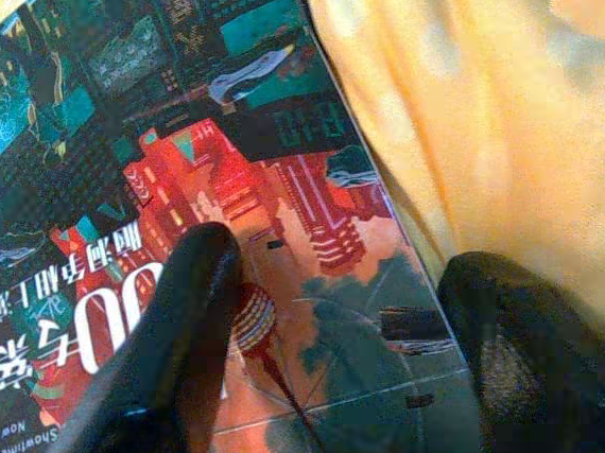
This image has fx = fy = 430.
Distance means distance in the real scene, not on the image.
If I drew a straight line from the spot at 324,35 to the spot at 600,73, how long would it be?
2.5 in.
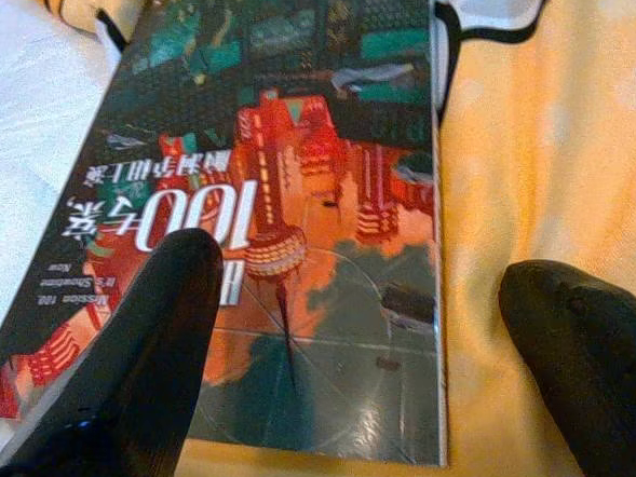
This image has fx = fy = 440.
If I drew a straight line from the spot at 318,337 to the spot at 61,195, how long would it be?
4.6 in.
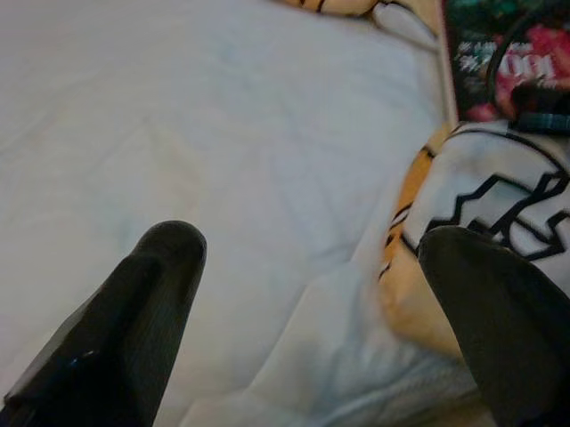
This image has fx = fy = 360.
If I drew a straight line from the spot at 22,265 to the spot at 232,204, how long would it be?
6.2 in.
